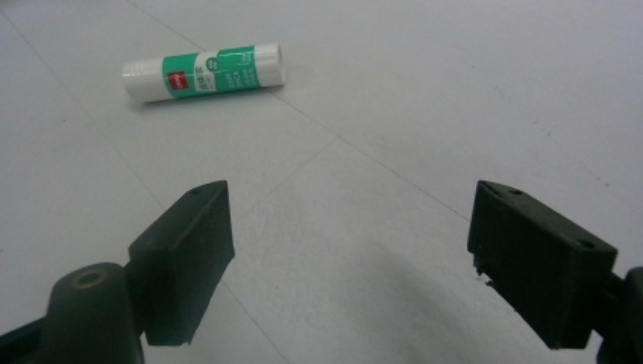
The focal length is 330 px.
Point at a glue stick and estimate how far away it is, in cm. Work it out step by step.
Location: (203, 72)
Edges: (125, 83), (282, 63)
Span in the image = √((282 − 125)² + (83 − 63)²) = 158 px
True span ≈ 9.6 cm
Depth = focal length × true span / span in the image = 330 × 9.6 / 158 = 20.1 cm
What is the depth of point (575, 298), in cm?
6.4
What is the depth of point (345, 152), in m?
0.175
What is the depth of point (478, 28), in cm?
22.9
